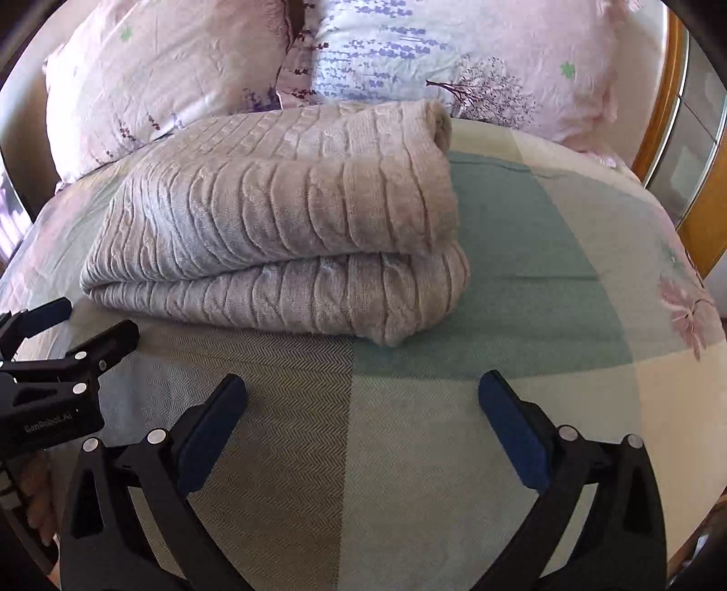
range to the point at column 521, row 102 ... 22.4 cm.
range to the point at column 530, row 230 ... 16.1 cm.
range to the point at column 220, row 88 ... 23.4 cm.
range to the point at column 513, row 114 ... 23.9 cm.
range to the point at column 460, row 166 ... 20.3 cm.
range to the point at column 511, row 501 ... 7.6 cm.
